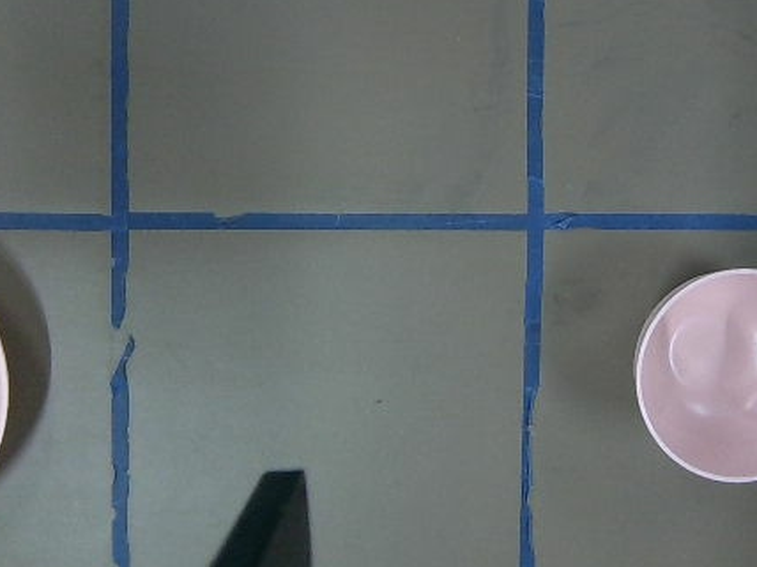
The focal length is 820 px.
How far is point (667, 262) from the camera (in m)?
0.50
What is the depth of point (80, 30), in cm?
47.0
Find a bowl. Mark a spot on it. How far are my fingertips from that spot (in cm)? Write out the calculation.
Where the fingertips would meet: pixel (553, 485), depth ≈ 16.0 cm
Bowl: pixel (741, 355), depth ≈ 50.3 cm
Forward = object depth - fingertip depth = 50.3 - 16.0 = 34.3 cm
Right of the fingertips ≈ 14.2 cm
Down from the fingertips ≈ 4.4 cm
Straight-line distance = sqrt(forward^2 + right^2 + down^2) = sqrt(34.3^2 + 14.2^2 + 4.4^2) = 37.4 cm
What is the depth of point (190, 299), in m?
0.48
